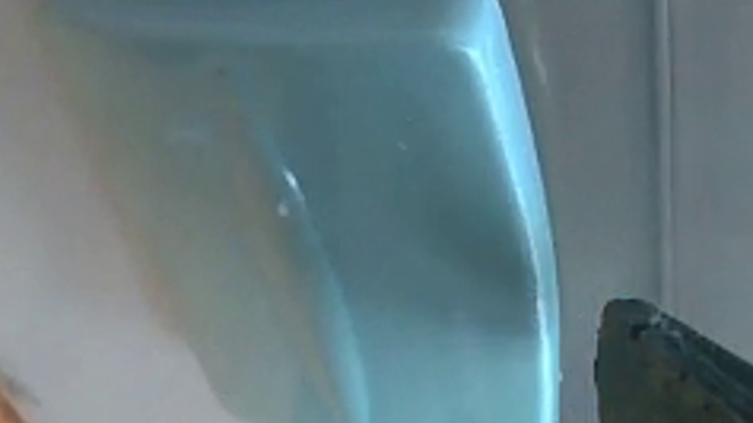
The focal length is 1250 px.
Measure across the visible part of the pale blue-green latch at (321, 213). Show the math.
Real size ≈ 5.6 cm
Edges: (118, 199), (549, 230)
Size in the image = √((549 − 118)² + (230 − 199)²) = 432 px
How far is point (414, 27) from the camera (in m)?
0.13
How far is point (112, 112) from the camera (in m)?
0.15
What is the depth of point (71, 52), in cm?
14.7
